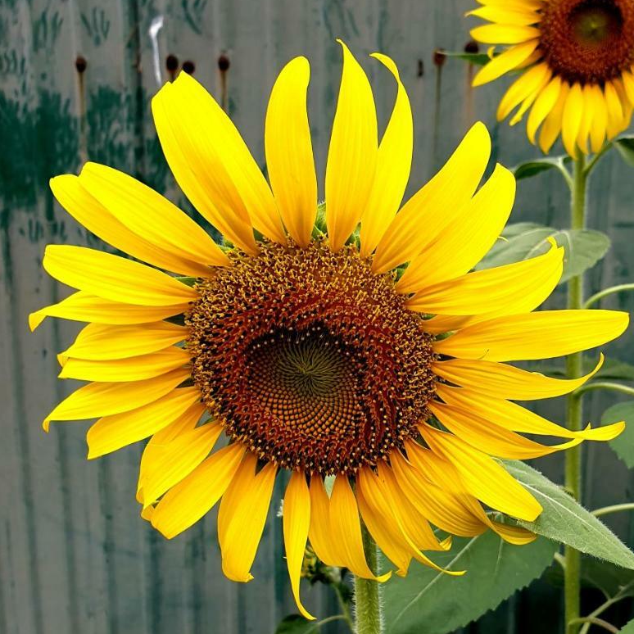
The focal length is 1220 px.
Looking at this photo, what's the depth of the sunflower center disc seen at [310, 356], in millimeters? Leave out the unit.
464
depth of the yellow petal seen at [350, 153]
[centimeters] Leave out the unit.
42.5
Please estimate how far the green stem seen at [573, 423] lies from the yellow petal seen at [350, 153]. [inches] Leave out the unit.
13.3
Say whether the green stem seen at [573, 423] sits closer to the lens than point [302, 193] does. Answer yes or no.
no
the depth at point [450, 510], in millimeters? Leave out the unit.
460
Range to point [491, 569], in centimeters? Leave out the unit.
64.0
